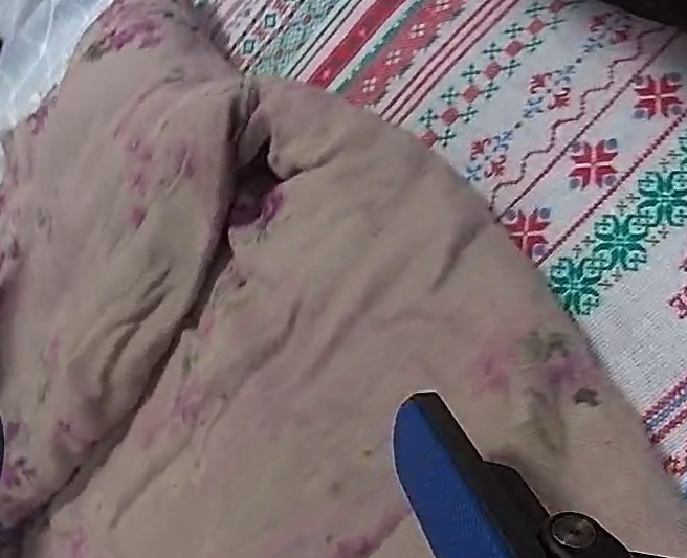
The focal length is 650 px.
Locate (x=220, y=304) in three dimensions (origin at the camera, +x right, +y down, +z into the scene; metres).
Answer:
(-0.046, 0.010, 0.240)

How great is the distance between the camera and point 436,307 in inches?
6.99

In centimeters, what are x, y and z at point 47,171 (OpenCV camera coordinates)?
(-17.0, -6.2, 34.3)

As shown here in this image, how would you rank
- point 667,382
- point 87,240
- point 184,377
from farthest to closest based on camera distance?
point 87,240 → point 184,377 → point 667,382

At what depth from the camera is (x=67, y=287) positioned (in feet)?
1.025

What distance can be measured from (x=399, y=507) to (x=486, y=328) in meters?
0.053

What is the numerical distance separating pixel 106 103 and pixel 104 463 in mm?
179

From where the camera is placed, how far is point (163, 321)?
259 millimetres

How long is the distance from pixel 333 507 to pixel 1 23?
1013mm

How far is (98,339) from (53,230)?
102 millimetres

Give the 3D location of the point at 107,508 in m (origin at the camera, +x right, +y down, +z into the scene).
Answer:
(-0.096, 0.100, 0.251)

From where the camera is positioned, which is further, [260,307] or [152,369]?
[152,369]

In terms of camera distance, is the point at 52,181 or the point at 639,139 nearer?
the point at 639,139

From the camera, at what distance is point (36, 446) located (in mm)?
280

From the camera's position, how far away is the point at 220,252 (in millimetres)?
257

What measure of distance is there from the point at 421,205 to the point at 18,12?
90.0 cm

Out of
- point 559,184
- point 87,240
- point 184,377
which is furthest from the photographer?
point 87,240

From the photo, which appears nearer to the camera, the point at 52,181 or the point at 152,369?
the point at 152,369

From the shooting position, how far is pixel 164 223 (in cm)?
25.9

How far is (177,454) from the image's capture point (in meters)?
0.232

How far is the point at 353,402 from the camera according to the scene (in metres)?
0.187

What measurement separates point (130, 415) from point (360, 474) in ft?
0.409

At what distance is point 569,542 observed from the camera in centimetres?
7.9
